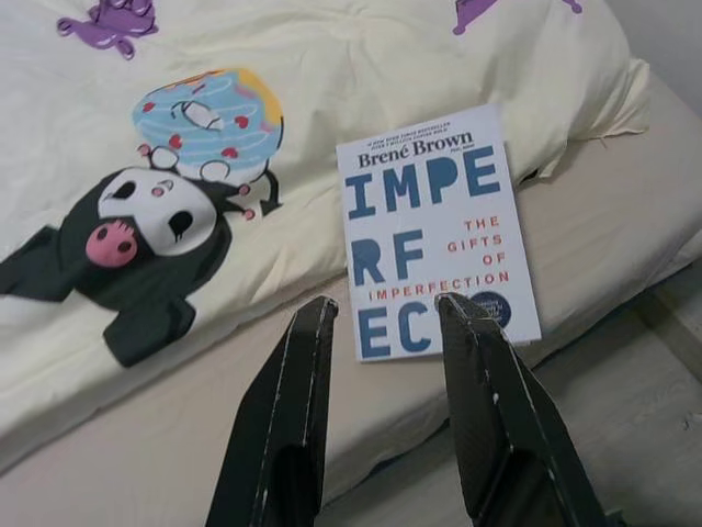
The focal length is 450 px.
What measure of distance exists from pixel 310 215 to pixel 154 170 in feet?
0.46

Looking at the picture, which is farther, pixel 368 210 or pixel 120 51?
pixel 120 51

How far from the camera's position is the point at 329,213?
1.253 ft

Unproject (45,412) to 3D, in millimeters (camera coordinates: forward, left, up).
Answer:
(309, 216, -111)

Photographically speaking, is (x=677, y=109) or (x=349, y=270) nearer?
(x=349, y=270)

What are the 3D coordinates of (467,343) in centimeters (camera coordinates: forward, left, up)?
(8.9, -2.3, -1.8)

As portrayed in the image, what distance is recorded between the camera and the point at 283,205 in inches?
15.10

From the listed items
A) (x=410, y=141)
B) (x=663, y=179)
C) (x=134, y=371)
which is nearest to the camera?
(x=134, y=371)

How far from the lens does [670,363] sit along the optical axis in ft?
2.58

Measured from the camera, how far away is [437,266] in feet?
1.16

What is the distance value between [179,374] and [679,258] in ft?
1.61

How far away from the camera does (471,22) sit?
43.0 cm

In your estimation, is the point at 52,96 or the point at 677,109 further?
the point at 677,109

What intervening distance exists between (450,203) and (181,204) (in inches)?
8.69

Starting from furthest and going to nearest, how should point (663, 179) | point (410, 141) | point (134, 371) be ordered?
1. point (663, 179)
2. point (410, 141)
3. point (134, 371)

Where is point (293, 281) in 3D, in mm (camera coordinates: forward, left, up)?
(357, 48, -21)

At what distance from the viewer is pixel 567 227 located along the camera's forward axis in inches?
16.34

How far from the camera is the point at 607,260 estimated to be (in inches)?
16.00

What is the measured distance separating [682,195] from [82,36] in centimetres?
62.7

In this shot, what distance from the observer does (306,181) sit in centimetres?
39.1

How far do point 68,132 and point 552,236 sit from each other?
1.479ft

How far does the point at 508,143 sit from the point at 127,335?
35.4 cm

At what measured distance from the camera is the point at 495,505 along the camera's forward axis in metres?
0.07
